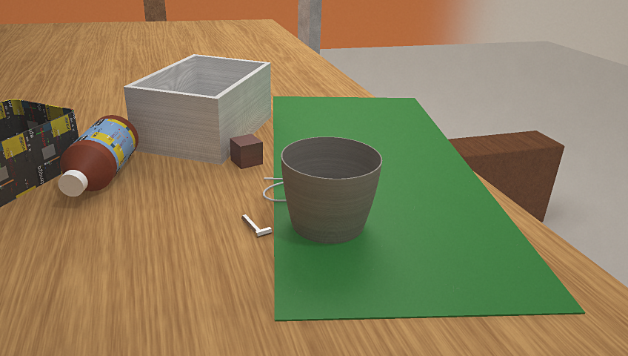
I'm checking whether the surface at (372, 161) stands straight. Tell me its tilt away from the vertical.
Approx. 5°
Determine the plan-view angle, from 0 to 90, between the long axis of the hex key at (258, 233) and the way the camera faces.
Approx. 33°
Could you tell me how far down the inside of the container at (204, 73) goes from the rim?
Approx. 94 mm
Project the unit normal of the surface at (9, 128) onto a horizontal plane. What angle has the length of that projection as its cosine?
Approx. 0°
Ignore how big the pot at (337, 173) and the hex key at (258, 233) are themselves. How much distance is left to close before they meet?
Approx. 25 mm
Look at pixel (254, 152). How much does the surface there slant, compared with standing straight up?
Approx. 0°
